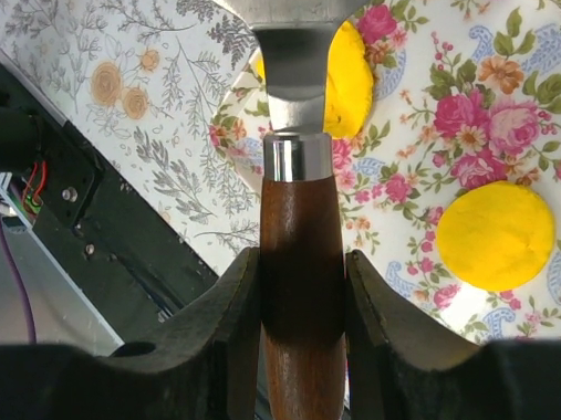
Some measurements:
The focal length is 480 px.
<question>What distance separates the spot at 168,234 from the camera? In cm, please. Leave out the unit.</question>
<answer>41.1</answer>
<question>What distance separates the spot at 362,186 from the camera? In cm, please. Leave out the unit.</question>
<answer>31.6</answer>
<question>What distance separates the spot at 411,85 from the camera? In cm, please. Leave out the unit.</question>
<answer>29.4</answer>
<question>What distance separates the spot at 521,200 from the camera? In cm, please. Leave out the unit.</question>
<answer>26.0</answer>
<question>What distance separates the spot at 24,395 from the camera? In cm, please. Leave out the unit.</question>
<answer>3.3</answer>
